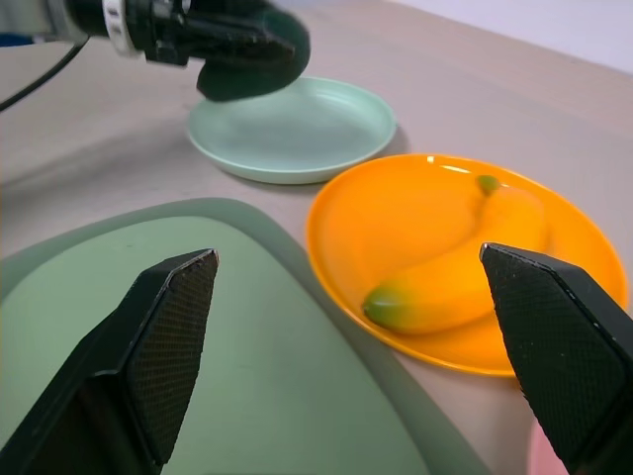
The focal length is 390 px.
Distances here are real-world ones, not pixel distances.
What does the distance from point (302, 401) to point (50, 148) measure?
33.3 cm

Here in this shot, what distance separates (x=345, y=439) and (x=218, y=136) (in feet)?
0.949

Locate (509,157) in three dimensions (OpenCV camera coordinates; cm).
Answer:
(17.5, -7.0, 34.2)

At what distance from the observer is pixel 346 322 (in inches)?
8.43

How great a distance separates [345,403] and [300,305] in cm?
5.9

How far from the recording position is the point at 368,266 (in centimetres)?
24.2

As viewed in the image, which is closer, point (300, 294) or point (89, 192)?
point (300, 294)

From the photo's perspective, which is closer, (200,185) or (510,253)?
(510,253)

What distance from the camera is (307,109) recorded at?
41.7 centimetres

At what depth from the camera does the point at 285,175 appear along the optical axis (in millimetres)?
303

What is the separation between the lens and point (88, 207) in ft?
0.954

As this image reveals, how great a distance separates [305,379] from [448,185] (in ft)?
0.628

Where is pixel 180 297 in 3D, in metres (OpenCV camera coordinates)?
(-0.026, 0.012, 0.077)

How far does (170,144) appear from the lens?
14.08 inches

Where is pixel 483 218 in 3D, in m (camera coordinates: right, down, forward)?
(0.115, -0.013, 0.260)

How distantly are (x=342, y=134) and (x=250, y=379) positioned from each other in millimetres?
257

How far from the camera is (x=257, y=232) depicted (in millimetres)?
264

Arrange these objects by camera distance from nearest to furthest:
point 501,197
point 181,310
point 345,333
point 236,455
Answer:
point 181,310 < point 236,455 < point 345,333 < point 501,197

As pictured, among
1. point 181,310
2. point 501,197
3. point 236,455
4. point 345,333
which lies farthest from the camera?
point 501,197

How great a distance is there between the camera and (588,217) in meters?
0.275

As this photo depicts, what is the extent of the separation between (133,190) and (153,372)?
0.273 meters

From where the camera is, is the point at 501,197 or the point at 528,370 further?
the point at 501,197

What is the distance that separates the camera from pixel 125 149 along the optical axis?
35.3 centimetres
